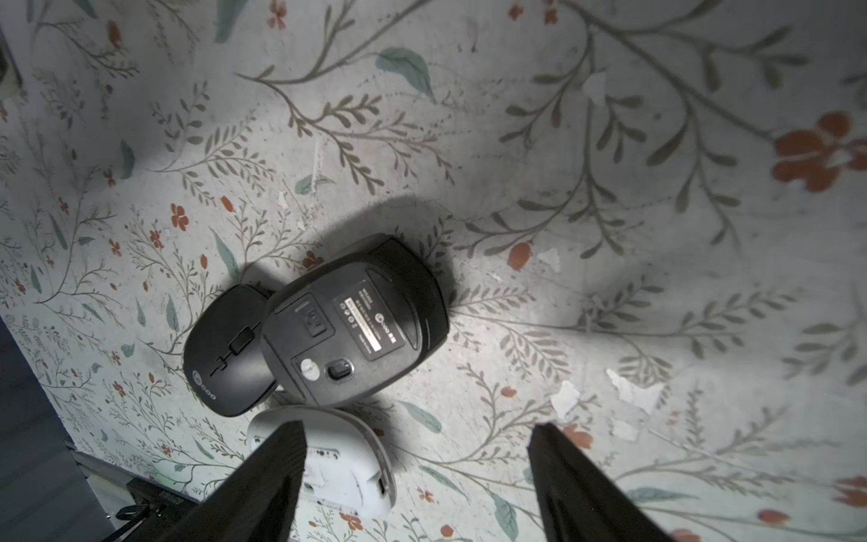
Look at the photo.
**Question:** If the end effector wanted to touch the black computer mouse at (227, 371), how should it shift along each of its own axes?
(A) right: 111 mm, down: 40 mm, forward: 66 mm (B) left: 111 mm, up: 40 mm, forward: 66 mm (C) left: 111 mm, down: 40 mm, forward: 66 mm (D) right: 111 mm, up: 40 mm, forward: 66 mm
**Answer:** C

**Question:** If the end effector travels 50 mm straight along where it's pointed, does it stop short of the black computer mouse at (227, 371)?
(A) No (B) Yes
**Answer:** B

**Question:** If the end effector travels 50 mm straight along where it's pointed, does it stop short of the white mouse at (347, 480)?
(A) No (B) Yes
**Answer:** A

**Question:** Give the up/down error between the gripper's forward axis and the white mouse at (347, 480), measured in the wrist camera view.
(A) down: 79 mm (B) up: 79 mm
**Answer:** A

